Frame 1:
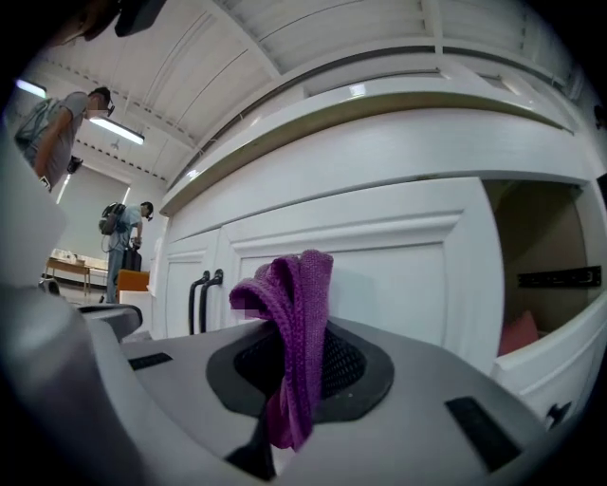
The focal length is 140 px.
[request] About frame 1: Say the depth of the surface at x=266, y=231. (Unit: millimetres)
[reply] 145 mm
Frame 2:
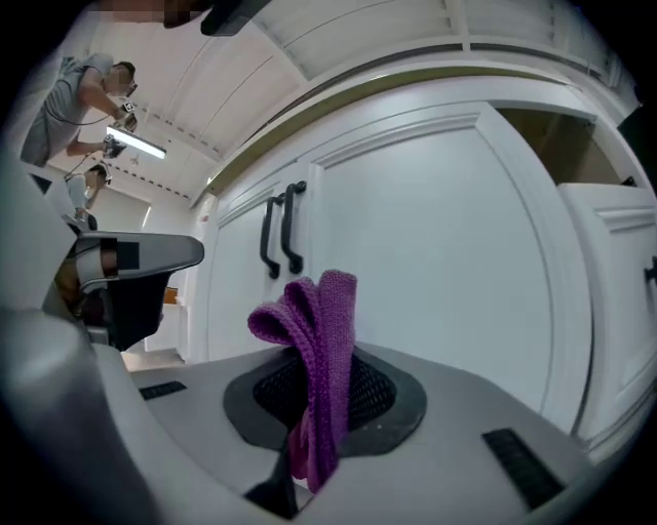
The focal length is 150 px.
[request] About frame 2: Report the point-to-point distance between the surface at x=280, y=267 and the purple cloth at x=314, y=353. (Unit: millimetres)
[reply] 123 mm
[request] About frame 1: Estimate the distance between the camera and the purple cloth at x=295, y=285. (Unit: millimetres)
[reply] 78 mm
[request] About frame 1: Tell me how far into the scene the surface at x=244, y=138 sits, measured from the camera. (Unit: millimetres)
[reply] 172 mm
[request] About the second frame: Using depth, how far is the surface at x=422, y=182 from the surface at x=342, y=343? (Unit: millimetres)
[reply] 148 mm
